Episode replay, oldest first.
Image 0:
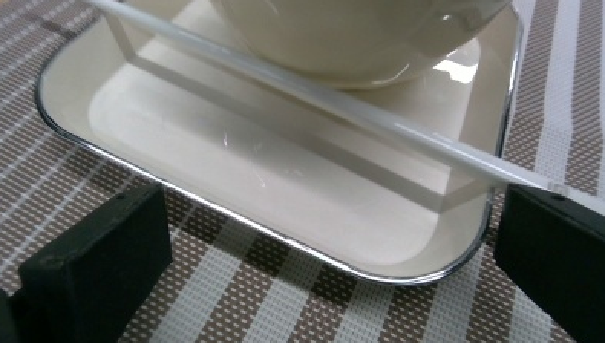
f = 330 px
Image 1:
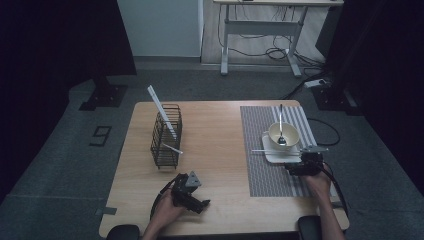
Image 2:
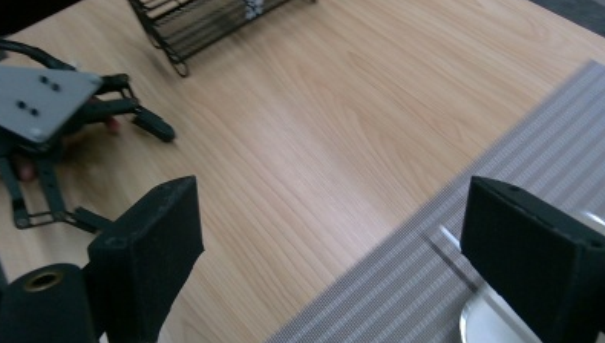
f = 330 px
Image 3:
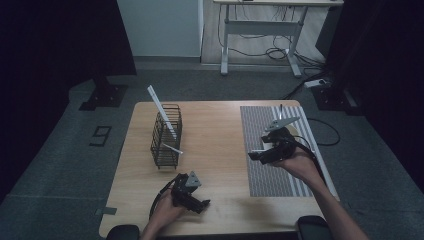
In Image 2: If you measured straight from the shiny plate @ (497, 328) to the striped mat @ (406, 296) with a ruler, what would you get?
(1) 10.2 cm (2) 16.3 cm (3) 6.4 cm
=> 3
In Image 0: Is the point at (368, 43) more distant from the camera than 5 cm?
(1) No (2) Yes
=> 2
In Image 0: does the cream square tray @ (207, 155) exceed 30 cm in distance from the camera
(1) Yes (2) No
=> 2
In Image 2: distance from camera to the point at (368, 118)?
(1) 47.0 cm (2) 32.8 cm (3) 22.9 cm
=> 2
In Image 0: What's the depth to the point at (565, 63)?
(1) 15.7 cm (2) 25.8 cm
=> 1
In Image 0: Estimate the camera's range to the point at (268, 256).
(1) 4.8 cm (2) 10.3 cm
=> 2
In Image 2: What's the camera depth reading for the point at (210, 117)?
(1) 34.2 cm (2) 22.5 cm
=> 1
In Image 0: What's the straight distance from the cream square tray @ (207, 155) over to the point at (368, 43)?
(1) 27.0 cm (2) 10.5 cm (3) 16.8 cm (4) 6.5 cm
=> 4
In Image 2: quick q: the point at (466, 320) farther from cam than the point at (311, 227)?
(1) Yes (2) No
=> 2
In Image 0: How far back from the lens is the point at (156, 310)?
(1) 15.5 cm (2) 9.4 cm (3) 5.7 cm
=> 2
